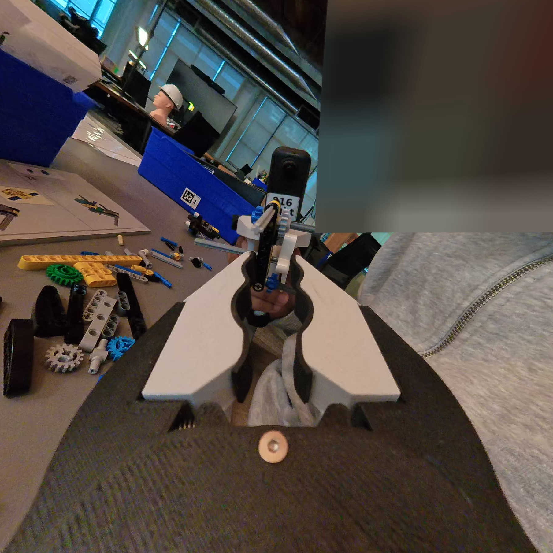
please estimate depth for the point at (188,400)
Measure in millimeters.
63 millimeters
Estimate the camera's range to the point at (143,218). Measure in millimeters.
382 millimeters
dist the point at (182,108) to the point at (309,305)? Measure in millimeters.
3730 millimeters
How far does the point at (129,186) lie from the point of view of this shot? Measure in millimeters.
452 millimeters
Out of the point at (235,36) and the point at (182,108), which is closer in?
the point at (182,108)
